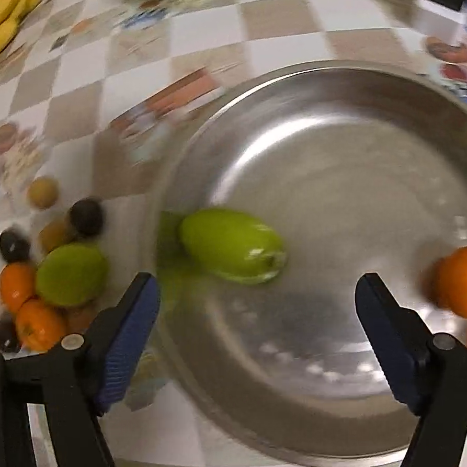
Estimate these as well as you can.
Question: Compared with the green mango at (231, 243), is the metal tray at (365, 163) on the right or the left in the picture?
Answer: right

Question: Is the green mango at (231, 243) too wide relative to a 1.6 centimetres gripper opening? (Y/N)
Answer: Y

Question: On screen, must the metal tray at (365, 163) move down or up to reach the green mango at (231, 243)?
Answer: down

